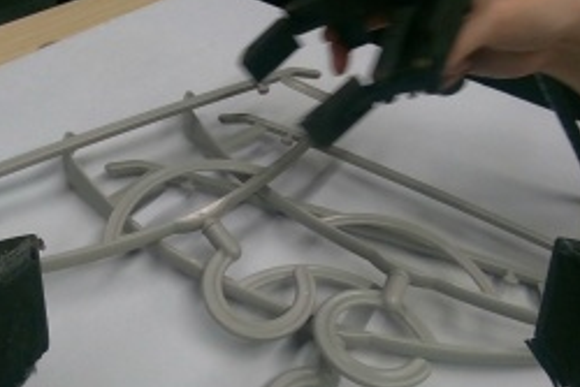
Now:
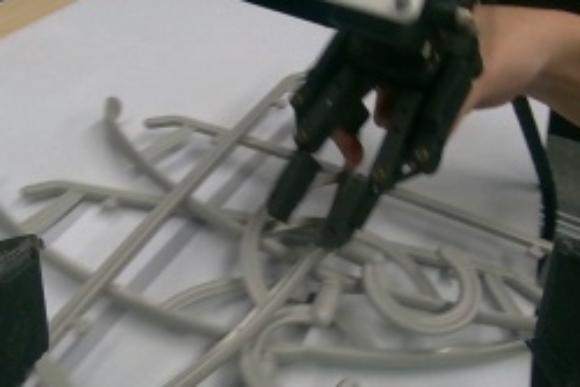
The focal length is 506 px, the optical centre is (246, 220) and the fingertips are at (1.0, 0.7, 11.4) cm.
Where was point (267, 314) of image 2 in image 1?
[339, 295]
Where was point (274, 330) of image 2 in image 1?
[345, 310]
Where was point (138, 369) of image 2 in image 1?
[220, 339]
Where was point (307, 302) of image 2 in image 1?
[376, 288]
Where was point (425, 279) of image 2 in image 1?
[485, 280]
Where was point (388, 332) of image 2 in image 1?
[450, 327]
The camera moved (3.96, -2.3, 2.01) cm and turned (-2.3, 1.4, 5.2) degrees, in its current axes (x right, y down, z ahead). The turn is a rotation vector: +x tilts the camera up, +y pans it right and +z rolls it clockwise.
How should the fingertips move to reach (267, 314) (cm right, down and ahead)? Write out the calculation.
Match in image 1: (339, 295)
Lens distortion: small
Without the rotation = (339, 295) rotated by (2.3, -1.4, -5.2) degrees = (331, 266)
Disparity in x = 331 − 267 = 64 px
Pixels from centre = 331 − 246 = 85 px
Depth = (focal length × move right − pixels from centre × move ahead) ÷ disparity = (506 × 3.96 − 85 × 2.01) ÷ 64 = (2003.76 − 170.85) ÷ 64 = 1832.91 ÷ 64 = 28.6 cm
Right of the camera = (x − centre x) × depth ÷ focal length = (267 − 246) × 28.6 ÷ 506 = 1.2 cm
Down from the camera = (y − centre y) × depth ÷ focal length = (314 − 220) × 28.6 ÷ 506 = 5.3 cm
From the fingertips = (right, down, depth) − fingertips = (1.2, 5.3, 28.6) − (1.0, 0.7, 11.4) = (0.2, 4.6, 17.2) cm
Between the fingers? no
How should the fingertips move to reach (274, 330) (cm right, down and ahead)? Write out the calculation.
Match in image 1: (345, 310)
Lens distortion: small
Without the rotation = (345, 310) rotated by (2.3, -1.4, -5.2) degrees = (338, 280)
Disparity in x = 338 − 274 = 64 px
Pixels from centre = 338 − 246 = 92 px
Depth = (focal length × move right − pixels from centre × move ahead) ÷ disparity = (506 × 3.96 − 92 × 2.01) ÷ 64 = (2003.76 − 184.92) ÷ 64 = 1818.84 ÷ 64 = 28.4 cm
Right of the camera = (x − centre x) × depth ÷ focal length = (274 − 246) × 28.4 ÷ 506 = 1.6 cm
Down from the camera = (y − centre y) × depth ÷ focal length = (330 − 220) × 28.4 ÷ 506 = 6.2 cm
From the fingertips = (right, down, depth) − fingertips = (1.6, 6.2, 28.4) − (1.0, 0.7, 11.4) = (0.6, 5.5, 17.0) cm
Between the fingers? no
